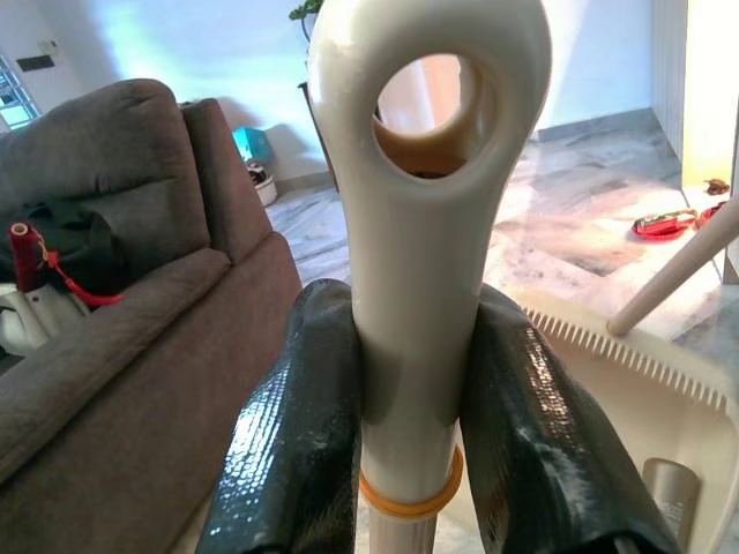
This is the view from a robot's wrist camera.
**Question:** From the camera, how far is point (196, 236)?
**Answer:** 100.9 cm

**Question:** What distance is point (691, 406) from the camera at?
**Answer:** 42.2 cm

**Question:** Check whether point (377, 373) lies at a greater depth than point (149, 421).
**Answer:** no

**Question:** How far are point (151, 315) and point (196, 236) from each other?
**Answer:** 21.5 cm

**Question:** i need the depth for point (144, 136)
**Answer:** 93.2 cm

